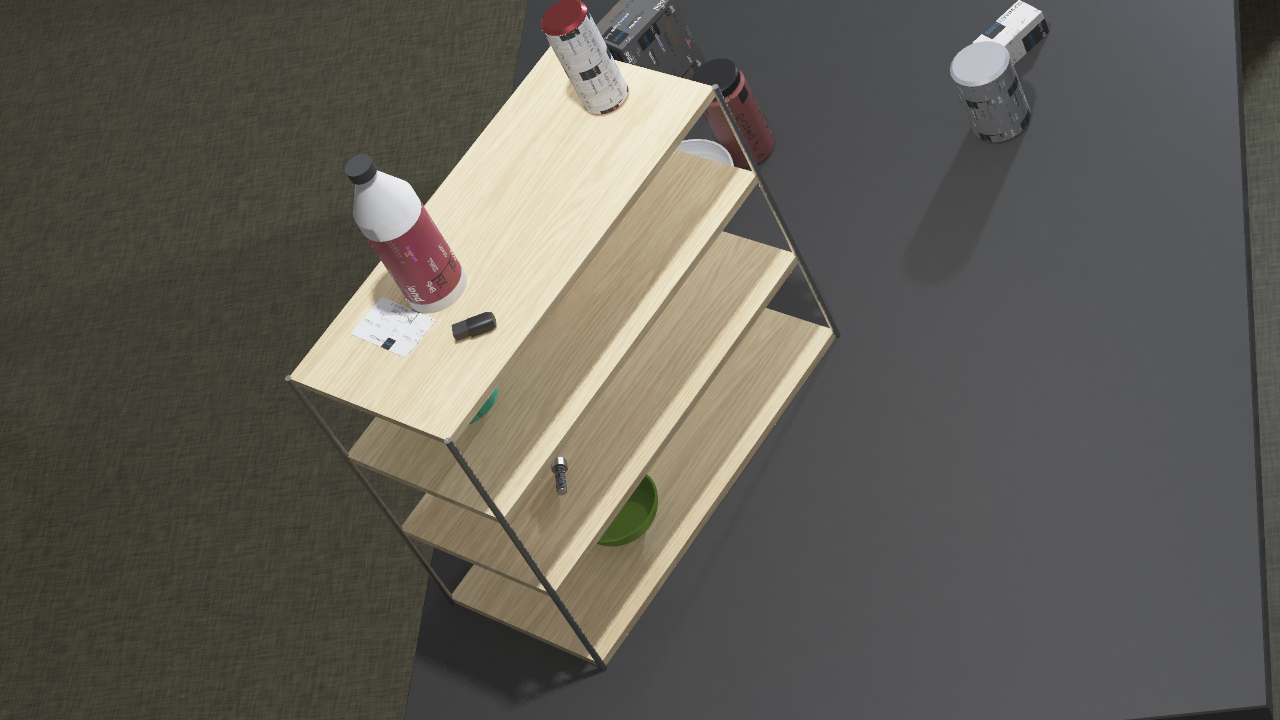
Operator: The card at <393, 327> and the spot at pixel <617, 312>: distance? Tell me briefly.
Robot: Approximately 0.26m.
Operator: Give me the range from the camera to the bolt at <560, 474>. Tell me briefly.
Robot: Around 3.15m.
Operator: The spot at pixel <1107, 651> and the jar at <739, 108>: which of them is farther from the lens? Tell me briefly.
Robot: The jar at <739, 108> lies farther out.
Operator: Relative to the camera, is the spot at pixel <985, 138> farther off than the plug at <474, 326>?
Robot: yes
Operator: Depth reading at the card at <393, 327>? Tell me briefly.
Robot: Estimated at 2.99m.
